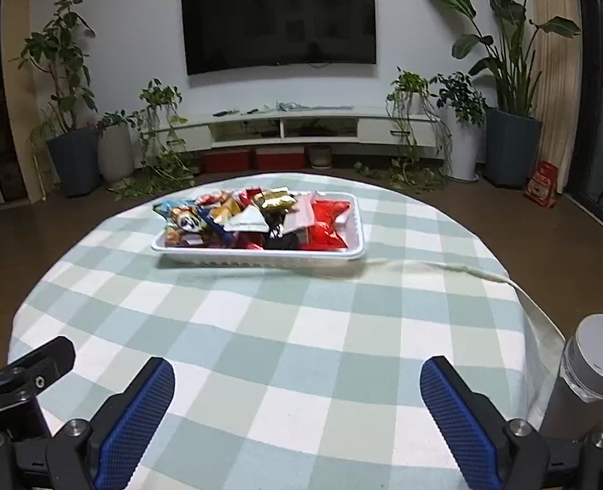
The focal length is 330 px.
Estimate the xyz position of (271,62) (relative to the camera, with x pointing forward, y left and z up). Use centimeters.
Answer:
(202.1, 20.3, 127.5)

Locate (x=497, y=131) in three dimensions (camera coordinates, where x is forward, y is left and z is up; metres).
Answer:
(1.816, -1.305, 0.784)

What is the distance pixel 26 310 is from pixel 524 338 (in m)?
0.613

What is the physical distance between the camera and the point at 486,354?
0.263 meters

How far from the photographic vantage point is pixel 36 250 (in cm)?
151.6

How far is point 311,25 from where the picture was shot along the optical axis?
187.6 centimetres

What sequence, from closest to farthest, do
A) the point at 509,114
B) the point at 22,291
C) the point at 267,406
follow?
the point at 267,406 < the point at 22,291 < the point at 509,114

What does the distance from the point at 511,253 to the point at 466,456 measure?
5.088ft

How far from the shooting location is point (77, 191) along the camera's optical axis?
214.6 centimetres

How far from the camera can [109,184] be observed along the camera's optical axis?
7.219ft

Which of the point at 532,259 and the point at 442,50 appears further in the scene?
the point at 442,50

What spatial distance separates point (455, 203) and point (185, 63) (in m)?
2.054

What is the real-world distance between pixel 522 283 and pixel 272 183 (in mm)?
1111

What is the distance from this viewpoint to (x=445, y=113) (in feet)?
6.330

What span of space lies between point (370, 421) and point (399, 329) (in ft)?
0.358

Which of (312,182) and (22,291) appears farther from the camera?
(22,291)

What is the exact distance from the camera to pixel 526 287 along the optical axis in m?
1.100

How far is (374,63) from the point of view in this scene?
78.19 inches

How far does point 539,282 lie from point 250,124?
1.946 m

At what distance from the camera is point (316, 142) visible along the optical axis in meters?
2.110

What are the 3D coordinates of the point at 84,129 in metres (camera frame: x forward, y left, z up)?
(1.958, 1.613, 0.901)

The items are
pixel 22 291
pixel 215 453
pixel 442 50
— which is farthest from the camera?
pixel 442 50

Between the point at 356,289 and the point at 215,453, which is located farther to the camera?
the point at 356,289
